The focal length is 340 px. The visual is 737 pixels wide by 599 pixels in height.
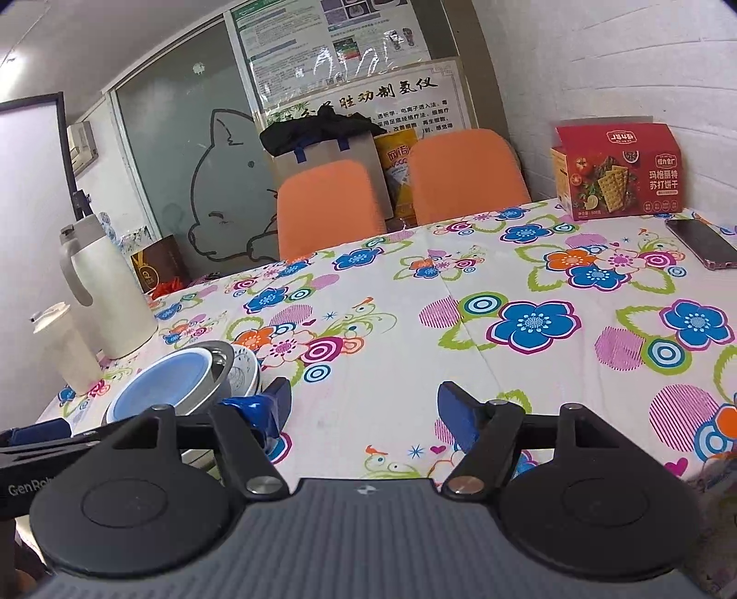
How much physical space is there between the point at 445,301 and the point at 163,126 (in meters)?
1.830

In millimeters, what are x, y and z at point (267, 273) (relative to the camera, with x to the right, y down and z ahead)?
(-202, -58, 660)

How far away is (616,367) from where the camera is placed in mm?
214

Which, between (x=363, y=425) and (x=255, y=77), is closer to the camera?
(x=363, y=425)

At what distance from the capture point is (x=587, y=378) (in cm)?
21.8

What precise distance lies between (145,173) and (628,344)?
2.129 meters

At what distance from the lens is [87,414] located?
13.90 inches

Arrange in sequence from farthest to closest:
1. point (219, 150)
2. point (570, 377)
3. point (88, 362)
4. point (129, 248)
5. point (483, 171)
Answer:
point (129, 248)
point (219, 150)
point (483, 171)
point (88, 362)
point (570, 377)

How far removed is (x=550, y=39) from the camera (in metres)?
0.631

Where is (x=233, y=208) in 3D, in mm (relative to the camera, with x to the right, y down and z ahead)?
(-702, -483, 1631)

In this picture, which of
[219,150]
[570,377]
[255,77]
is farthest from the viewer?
[219,150]

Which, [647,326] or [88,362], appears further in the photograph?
[88,362]

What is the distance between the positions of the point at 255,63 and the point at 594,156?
4.853 ft

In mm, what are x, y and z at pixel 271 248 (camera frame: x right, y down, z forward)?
(-510, -279, 1727)

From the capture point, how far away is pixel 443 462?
20.1cm

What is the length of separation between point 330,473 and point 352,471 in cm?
1.5

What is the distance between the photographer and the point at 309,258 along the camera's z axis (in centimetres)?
66.2

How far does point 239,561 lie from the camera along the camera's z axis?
36 millimetres

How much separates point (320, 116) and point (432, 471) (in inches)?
55.36

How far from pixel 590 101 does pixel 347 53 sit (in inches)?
41.46

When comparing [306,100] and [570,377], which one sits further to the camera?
[306,100]

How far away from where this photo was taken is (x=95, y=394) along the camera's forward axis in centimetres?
40.1

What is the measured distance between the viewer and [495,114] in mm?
1277
